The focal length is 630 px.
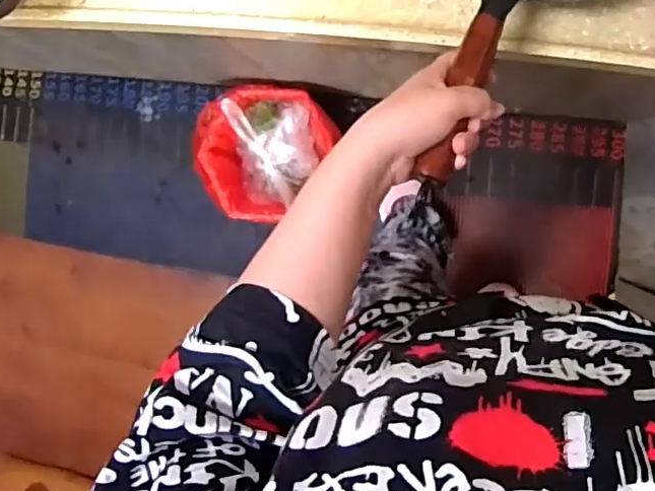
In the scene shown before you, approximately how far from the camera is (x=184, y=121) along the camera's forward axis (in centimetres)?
148.7

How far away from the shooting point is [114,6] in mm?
640

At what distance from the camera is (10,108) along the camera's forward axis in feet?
5.142

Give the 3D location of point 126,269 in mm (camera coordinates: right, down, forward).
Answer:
(-546, 80, 1628)

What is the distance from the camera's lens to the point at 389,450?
0.921ft

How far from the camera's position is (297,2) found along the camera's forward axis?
1.994 feet

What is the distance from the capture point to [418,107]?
45.0cm

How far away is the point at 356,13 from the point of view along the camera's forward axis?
59.9 centimetres

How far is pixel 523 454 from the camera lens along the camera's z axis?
0.272 meters

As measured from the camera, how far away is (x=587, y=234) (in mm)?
1450

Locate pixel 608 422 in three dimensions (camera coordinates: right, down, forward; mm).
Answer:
(133, 93, 284)

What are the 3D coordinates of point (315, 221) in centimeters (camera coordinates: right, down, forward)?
(-0.8, -1.6, 43.4)
